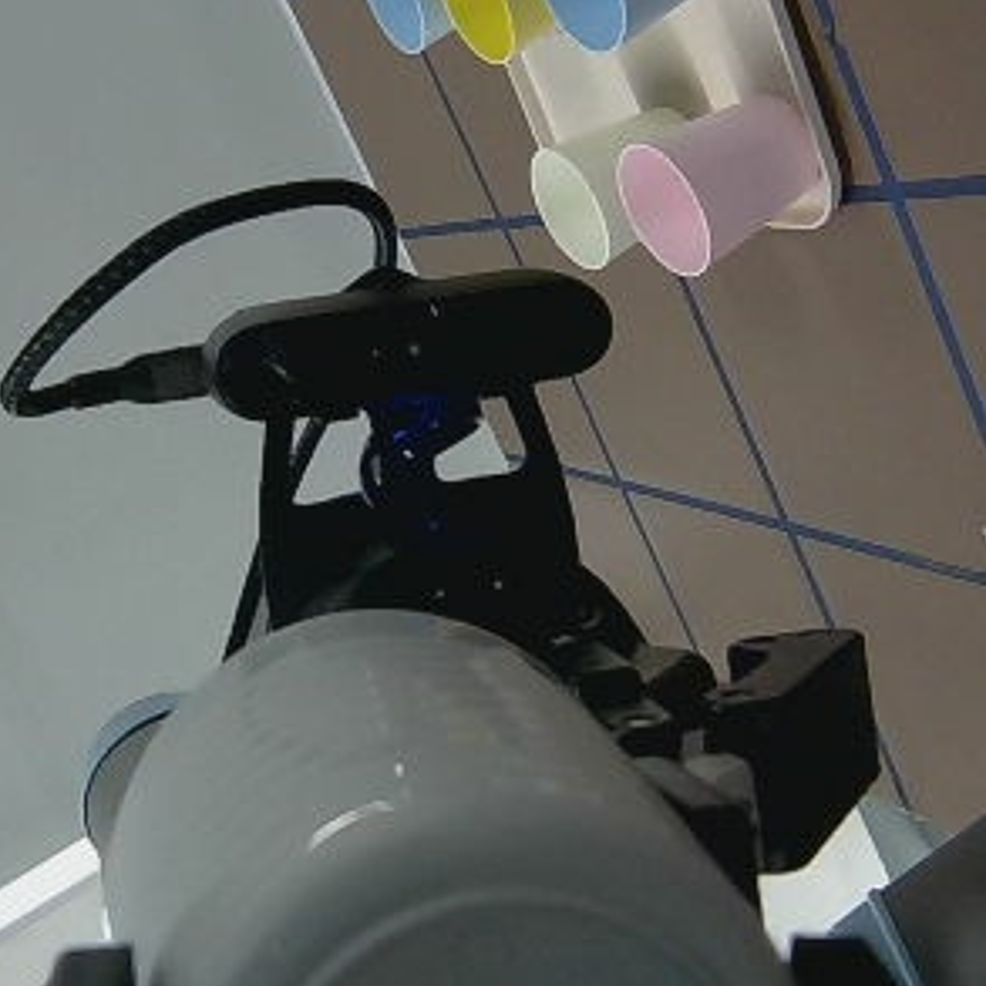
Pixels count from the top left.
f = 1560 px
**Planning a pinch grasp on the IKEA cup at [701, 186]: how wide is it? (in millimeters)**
about 67 mm

